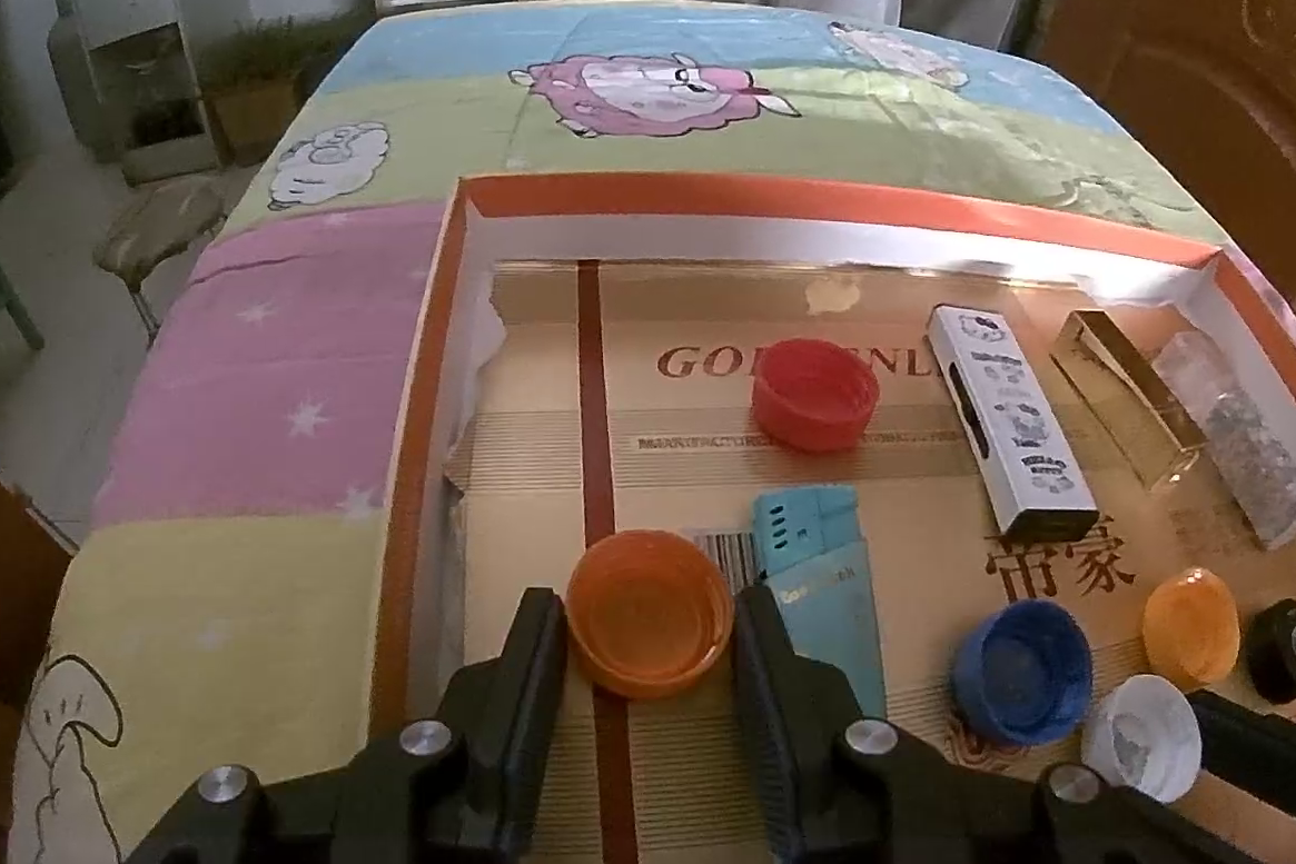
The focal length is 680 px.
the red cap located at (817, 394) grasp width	2.9 centimetres
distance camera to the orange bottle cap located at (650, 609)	11.9 centimetres
